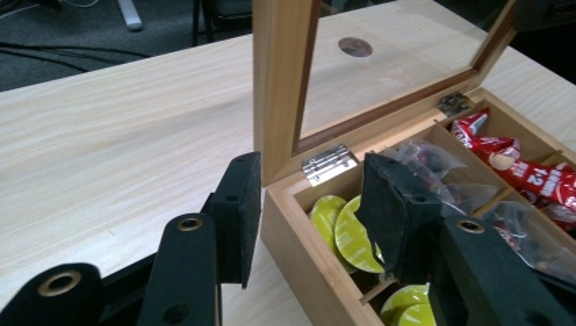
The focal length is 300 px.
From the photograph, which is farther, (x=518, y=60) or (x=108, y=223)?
(x=518, y=60)

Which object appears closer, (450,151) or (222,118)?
(450,151)

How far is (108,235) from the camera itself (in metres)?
0.225

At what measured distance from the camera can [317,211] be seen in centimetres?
19.6

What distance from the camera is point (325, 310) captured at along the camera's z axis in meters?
0.171

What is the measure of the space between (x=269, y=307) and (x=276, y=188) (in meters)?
0.092

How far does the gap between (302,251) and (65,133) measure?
10.09 inches

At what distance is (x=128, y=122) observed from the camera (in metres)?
0.293

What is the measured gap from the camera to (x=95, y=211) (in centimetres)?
23.5

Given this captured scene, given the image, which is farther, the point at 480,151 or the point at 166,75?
the point at 166,75

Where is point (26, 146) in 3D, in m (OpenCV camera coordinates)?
(-0.235, -0.015, 0.264)

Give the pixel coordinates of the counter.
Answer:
(116, 148)

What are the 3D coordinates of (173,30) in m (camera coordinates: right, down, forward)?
(-0.576, -0.670, 1.486)

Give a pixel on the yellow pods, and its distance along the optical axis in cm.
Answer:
(345, 230), 19.0 cm

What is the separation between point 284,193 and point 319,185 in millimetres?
25

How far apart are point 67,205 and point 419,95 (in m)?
0.291

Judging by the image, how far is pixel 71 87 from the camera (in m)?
0.313

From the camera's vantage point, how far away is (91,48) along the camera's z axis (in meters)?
1.339

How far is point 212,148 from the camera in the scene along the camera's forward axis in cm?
28.5
